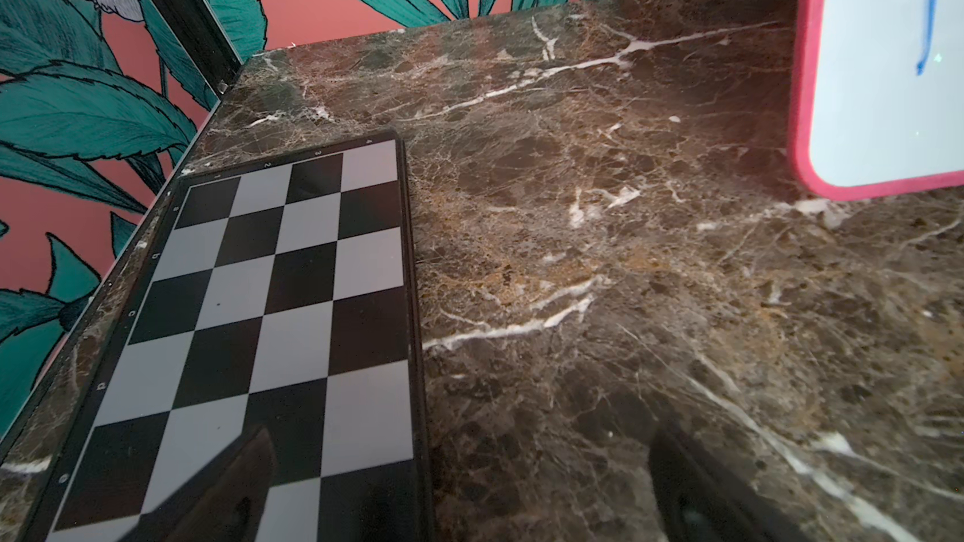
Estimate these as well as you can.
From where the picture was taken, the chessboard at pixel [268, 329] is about 166 millimeters away.
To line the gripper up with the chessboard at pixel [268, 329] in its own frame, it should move 82 millimeters to the left and 24 millimeters down.
